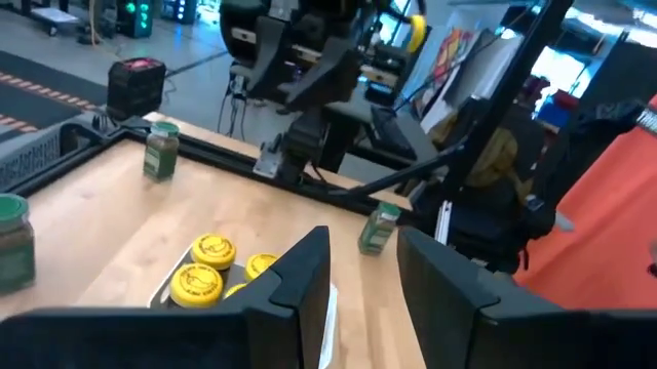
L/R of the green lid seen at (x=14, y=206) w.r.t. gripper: left
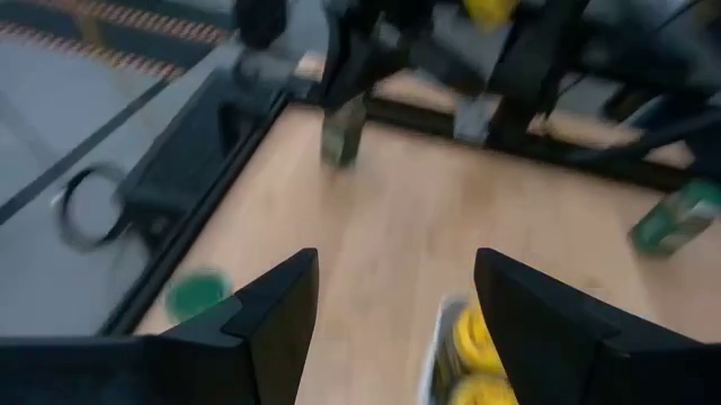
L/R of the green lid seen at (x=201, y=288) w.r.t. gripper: left
